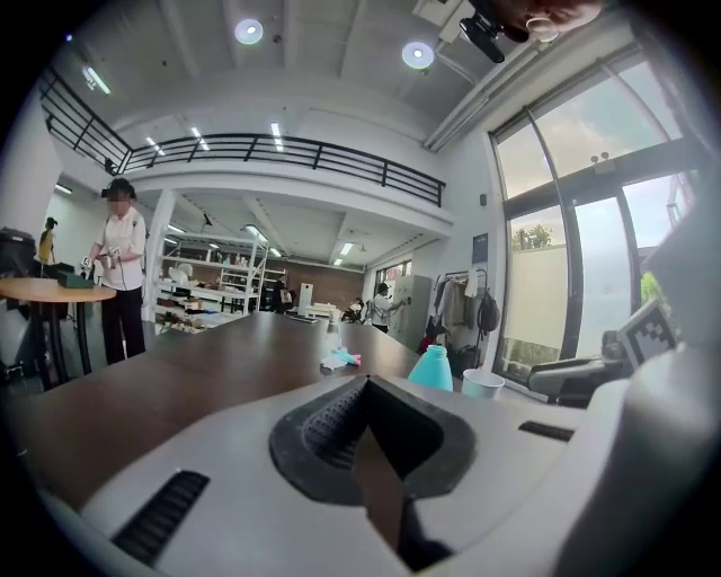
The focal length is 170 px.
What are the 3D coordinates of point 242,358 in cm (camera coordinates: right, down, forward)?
(-30.1, 17.4, 35.7)

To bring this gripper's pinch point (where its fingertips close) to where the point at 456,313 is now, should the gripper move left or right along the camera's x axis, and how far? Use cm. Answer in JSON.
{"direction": "right", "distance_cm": 128.8}

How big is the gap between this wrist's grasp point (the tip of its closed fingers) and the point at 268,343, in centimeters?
52.8

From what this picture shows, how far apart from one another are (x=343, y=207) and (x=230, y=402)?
2.891 m

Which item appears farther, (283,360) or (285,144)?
(285,144)

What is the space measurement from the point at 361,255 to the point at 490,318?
4213 mm

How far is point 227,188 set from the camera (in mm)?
2106

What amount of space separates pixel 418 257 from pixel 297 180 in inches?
116.50

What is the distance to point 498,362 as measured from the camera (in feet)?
6.389

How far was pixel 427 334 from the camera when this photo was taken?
2.726 m

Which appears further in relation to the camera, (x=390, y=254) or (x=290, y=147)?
(x=390, y=254)

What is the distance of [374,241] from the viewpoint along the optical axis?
14.914ft

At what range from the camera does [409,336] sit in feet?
10.509

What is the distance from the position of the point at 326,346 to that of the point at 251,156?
143.76 inches

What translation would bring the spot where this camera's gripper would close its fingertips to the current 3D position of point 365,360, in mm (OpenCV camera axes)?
(0, 171, 406)

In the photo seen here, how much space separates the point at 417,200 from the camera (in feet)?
9.021

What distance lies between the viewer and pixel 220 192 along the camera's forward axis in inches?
85.72

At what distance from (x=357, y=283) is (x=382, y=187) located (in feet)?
11.834

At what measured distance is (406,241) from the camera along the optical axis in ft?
13.726

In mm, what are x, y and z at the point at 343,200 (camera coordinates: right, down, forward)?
(-321, -1443, 2536)

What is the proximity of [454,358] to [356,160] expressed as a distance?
3735mm

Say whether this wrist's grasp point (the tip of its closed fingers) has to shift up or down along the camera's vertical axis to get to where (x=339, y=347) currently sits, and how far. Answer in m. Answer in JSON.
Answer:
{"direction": "down", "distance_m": 0.130}

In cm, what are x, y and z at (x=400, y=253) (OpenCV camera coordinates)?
(103.1, -100.9, 455.5)

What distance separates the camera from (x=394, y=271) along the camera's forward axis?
5.213 meters

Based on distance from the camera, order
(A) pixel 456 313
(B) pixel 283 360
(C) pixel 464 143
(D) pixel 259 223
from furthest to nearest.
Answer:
1. (D) pixel 259 223
2. (C) pixel 464 143
3. (A) pixel 456 313
4. (B) pixel 283 360

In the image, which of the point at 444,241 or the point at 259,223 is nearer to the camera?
the point at 444,241

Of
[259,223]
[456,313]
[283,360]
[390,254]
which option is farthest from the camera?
[390,254]
